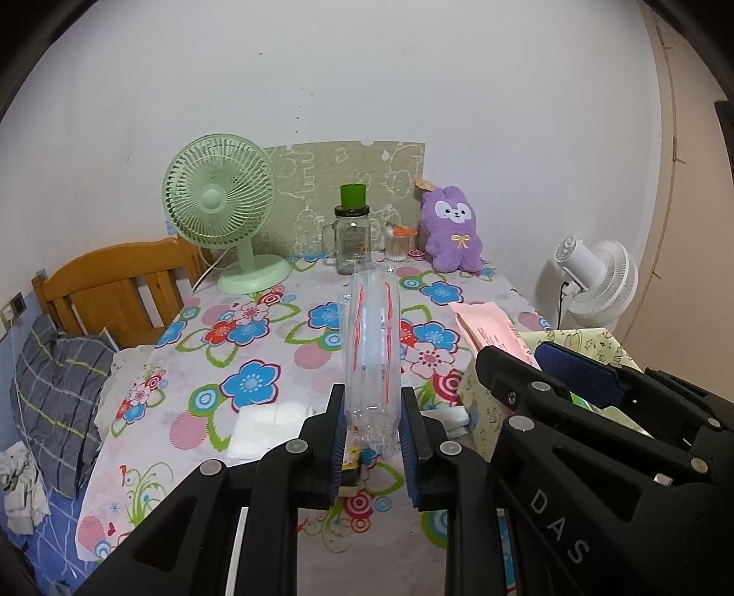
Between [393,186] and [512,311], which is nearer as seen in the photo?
[512,311]

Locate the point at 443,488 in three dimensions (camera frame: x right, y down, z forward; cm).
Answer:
(2.0, 4.5, 6.4)

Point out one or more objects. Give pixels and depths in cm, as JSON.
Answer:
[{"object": "flowered tablecloth", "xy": [256, 349], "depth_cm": 39.8}, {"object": "pink pack", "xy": [492, 332], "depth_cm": 14.0}]

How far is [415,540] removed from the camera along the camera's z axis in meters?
0.19

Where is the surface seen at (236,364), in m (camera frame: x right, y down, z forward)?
(-0.191, 0.063, 0.369)

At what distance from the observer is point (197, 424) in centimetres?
28.0

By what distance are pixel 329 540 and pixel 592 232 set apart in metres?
1.12

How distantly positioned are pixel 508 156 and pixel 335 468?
0.81 m

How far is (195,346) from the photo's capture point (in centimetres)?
40.1

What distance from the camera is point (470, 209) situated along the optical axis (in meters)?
0.61

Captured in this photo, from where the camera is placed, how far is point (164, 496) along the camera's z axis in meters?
0.19

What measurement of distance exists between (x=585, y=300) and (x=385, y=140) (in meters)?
0.70

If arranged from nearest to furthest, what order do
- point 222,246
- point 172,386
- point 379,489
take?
1. point 379,489
2. point 172,386
3. point 222,246

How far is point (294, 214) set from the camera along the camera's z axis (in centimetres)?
64.4

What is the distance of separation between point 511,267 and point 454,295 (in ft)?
1.33

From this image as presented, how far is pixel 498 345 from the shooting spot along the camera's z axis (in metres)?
0.13

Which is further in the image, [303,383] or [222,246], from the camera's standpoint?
[222,246]

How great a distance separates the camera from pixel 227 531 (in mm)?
52
